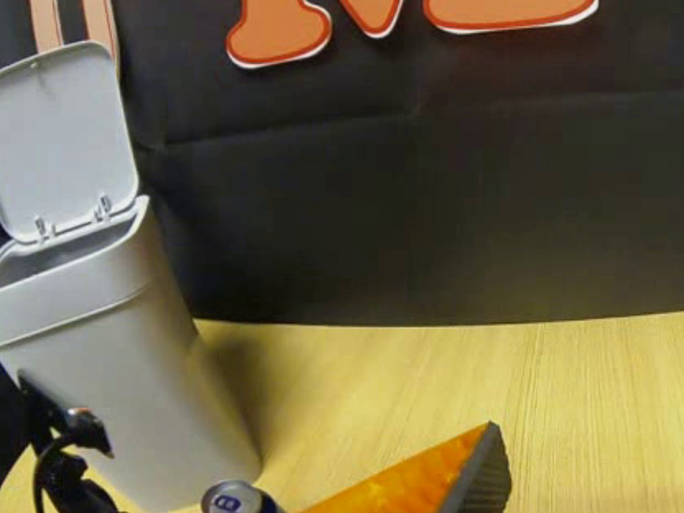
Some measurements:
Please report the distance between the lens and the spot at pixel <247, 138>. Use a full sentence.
The distance from the camera to the spot at pixel <247, 138> is 0.640 m.

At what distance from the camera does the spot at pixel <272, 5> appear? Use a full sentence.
The spot at pixel <272, 5> has a depth from the camera of 0.530 m.

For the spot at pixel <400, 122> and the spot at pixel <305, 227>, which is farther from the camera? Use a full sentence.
Of the spot at pixel <400, 122> and the spot at pixel <305, 227>, the more remote from the camera is the spot at pixel <305, 227>.

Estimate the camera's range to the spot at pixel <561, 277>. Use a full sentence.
From the look of it, the spot at pixel <561, 277> is 0.606 m from the camera.

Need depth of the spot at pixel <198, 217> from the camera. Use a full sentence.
The spot at pixel <198, 217> has a depth from the camera of 0.737 m.

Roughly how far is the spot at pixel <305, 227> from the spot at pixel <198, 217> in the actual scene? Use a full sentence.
Taking depth into account, the spot at pixel <305, 227> and the spot at pixel <198, 217> are 0.168 m apart.

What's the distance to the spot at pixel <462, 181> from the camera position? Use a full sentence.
The depth at the spot at pixel <462, 181> is 0.576 m.

